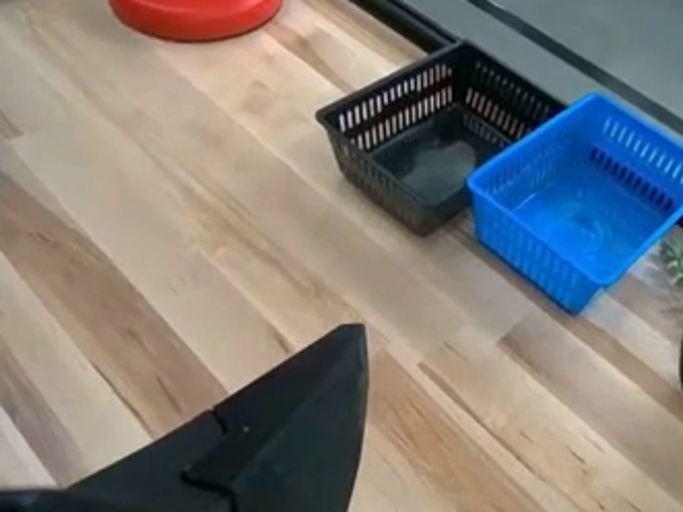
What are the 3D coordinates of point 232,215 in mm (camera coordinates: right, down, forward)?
(-70, -27, 472)

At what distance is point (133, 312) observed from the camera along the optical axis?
42.2 cm

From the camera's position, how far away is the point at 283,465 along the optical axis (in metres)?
0.07

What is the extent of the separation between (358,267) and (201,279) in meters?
0.10

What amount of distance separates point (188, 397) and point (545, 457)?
0.20m

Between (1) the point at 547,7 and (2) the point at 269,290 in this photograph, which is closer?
(2) the point at 269,290

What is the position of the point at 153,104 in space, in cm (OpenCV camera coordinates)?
(-13.8, -11.5, 54.2)

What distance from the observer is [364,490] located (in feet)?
1.16

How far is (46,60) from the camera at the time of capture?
0.57 m

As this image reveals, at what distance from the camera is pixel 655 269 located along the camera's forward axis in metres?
0.45

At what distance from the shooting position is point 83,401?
15.23 inches

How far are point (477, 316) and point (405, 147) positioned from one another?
160 mm

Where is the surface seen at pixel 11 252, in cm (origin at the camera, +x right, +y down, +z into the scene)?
(-19.5, -0.2, 45.0)

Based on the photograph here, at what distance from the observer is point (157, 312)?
1.385ft

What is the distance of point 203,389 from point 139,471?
334mm

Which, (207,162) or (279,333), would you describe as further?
(207,162)

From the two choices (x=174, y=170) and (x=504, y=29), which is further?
(x=504, y=29)

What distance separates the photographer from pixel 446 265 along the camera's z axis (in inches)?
17.62

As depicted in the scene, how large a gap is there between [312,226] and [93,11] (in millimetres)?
305

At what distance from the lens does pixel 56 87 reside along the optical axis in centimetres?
55.0

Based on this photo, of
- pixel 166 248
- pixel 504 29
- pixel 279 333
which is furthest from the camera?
pixel 504 29

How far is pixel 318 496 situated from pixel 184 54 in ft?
1.81

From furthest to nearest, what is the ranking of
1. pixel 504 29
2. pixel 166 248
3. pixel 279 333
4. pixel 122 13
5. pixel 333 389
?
pixel 504 29 → pixel 122 13 → pixel 166 248 → pixel 279 333 → pixel 333 389
